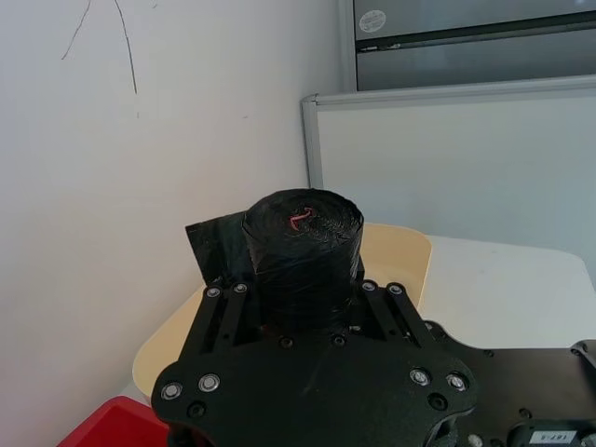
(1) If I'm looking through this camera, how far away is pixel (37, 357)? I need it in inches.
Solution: 13.6 in
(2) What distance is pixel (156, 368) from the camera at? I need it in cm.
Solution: 37.4 cm
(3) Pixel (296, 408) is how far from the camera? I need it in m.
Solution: 0.092 m
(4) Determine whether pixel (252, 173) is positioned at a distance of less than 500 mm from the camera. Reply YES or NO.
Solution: NO
